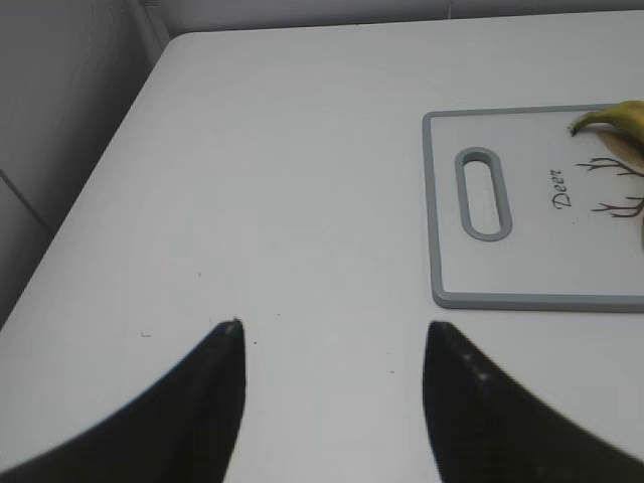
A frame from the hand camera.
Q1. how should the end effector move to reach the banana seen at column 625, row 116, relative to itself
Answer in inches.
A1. right: 10.5 inches, up: 0.4 inches and forward: 14.0 inches

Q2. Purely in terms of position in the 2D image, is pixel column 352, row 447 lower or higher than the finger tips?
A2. lower

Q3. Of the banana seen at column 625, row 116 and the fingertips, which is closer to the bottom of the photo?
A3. the fingertips

